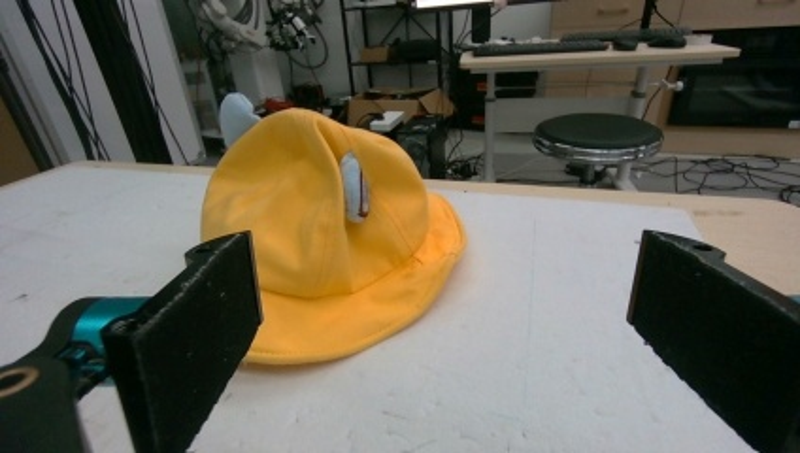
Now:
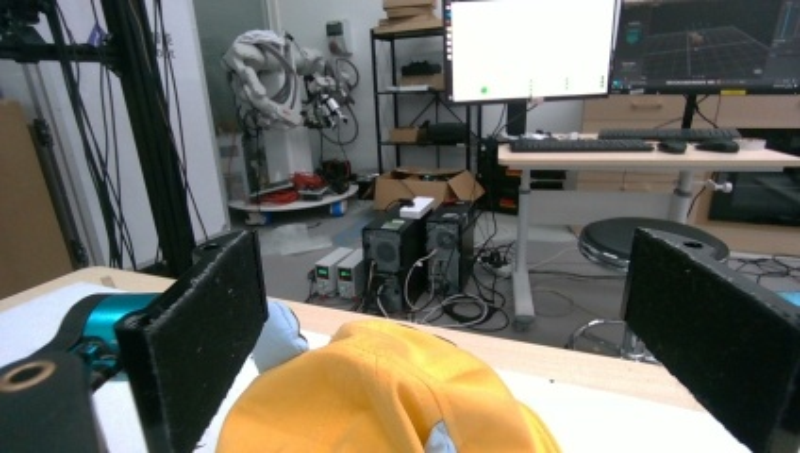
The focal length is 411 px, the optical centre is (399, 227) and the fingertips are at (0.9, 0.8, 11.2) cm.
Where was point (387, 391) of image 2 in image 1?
[312, 128]
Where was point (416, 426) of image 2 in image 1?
[333, 150]
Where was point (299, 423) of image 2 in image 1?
[259, 176]
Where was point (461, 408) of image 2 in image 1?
[363, 145]
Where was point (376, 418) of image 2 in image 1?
[309, 156]
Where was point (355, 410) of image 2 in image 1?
[296, 159]
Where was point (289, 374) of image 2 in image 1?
[249, 139]
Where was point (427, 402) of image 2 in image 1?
[339, 137]
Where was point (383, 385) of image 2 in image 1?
[309, 125]
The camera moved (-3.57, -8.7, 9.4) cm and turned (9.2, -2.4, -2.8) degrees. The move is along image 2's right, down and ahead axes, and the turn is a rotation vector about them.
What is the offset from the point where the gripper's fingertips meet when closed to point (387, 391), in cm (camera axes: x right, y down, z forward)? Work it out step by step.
Match in image 1: (312, 128)
Lens distortion: small
Corrected for the turn = (312, 128) rotated by (-9.2, 2.4, 2.8) degrees = (335, 193)
Shift in y = 193 - 391 = -198 px
Pixels from centre = 193 - 227 = -34 px
Depth = (focal length * move down - pixels from centre * move ahead) / shift = (411 * (-8.7) - (-34) * 9.4) / (-198) = (-3575.7 - (-319.6)) / (-198) = -3256.1 / (-198) = 16.4 cm
Right of the camera = (x - centre x) * depth / focal length = (387 - 399) * 16.4 / 411 = -0.5 cm
Down from the camera = (y - centre y) * depth / focal length = (391 - 227) * 16.4 / 411 = 6.5 cm
From the fingertips = (right, down, depth) - fingertips = (-0.5, 6.5, 16.4) - (0.9, 0.8, 11.2) = (-1.4, 5.7, 5.2) cm
Between the fingers? no
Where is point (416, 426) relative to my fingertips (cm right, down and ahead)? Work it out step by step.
Match in image 1: (333, 150)
Lens distortion: small
Corrected for the turn = (333, 150) rotated by (-9.2, 2.4, 2.8) degrees = (354, 214)
Shift in y = 214 - 426 = -212 px
Pixels from centre = 214 - 227 = -13 px
Depth = (focal length * move down - pixels from centre * move ahead) / shift = (411 * (-8.7) - (-13) * 9.4) / (-212) = (-3575.7 - (-122.2)) / (-212) = -3453.5 / (-212) = 16.3 cm
Right of the camera = (x - centre x) * depth / focal length = (416 - 399) * 16.3 / 411 = 0.7 cm
Down from the camera = (y - centre y) * depth / focal length = (426 - 227) * 16.3 / 411 = 7.9 cm
From the fingertips = (right, down, depth) - fingertips = (0.7, 7.9, 16.3) - (0.9, 0.8, 11.2) = (-0.2, 7.1, 5.1) cm
Between the fingers? no
